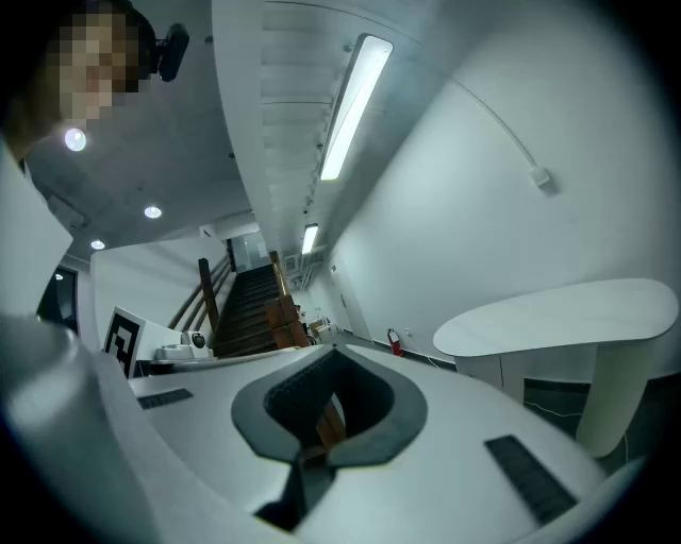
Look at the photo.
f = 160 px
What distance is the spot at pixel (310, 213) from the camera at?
roughly 2415 mm

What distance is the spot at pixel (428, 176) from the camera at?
roughly 1026 mm

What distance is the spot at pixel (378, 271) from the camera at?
roughly 2116 mm

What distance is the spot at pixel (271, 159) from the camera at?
roughly 1264 mm

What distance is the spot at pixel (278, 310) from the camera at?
roughly 782 mm

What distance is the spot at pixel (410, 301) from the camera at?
roughly 1687 mm

